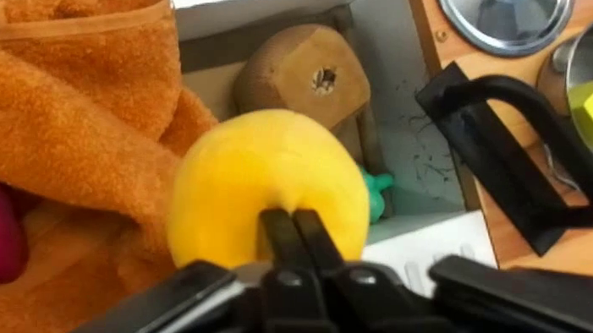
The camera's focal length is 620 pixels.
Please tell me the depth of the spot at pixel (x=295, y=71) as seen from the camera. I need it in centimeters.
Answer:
37.0 centimetres
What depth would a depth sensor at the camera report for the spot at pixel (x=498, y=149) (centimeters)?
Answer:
35.9 centimetres
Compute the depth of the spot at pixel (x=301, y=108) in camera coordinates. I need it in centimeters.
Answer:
37.2 centimetres
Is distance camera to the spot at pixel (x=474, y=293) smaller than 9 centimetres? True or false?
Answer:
False
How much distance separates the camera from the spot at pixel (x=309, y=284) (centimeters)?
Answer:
12.2 centimetres
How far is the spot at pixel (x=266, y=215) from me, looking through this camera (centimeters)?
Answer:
16.9 centimetres
